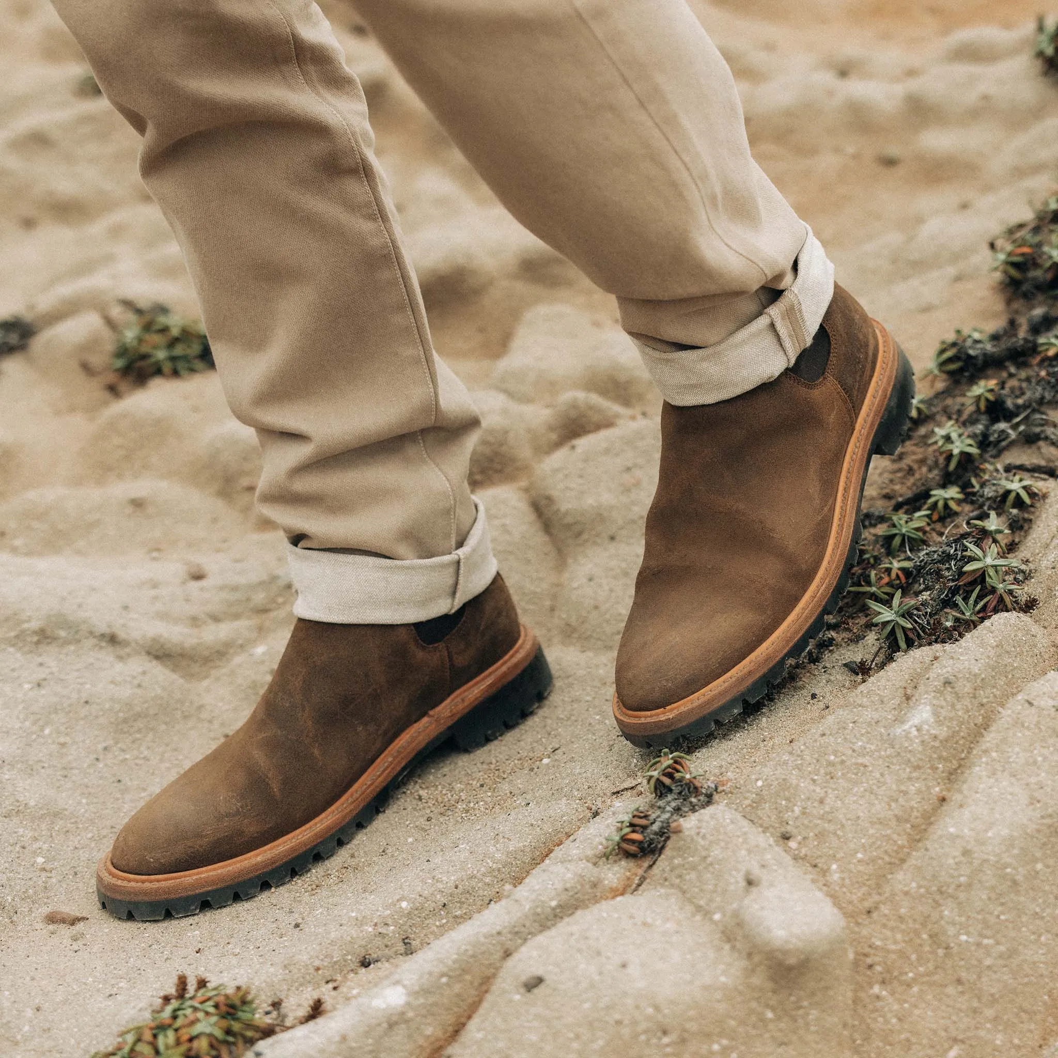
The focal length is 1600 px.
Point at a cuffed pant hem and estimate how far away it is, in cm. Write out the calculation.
Pixel: (390, 582)
Edge pixels: (297, 595), (494, 569)
Apparent size = √((494 - 297)² + (595 - 569)²) = 199 px
Actual size ≈ 11.7 cm
Depth = focal length × actual size / apparent size = 1600 × 11.7 / 199 = 94.1 cm
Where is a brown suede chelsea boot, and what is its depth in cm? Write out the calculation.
Pixel: (757, 528)
Edge pixels: (639, 744), (868, 319)
Apparent size = √((868 - 639)² + (744 - 319)²) = 483 px
Actual size ≈ 27.8 cm
Depth = focal length × actual size / apparent size = 1600 × 27.8 / 483 = 92.1 cm
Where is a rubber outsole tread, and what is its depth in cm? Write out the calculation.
Pixel: (461, 734)
Edge pixels: (125, 918), (550, 684)
Apparent size = √((550 - 125)² + (918 - 684)²) = 485 px
Actual size ≈ 30.3 cm
Depth = focal length × actual size / apparent size = 1600 × 30.3 / 485 = 100.0 cm
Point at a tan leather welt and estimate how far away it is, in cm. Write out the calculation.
Pixel: (338, 809)
Edge pixels: (115, 898), (538, 648)
Apparent size = √((538 - 115)² + (898 - 648)²) = 491 px
Actual size ≈ 28.9 cm
Depth = focal length × actual size / apparent size = 1600 × 28.9 / 491 = 94.2 cm
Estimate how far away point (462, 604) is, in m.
0.98
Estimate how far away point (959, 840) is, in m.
0.77
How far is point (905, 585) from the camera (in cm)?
95.6
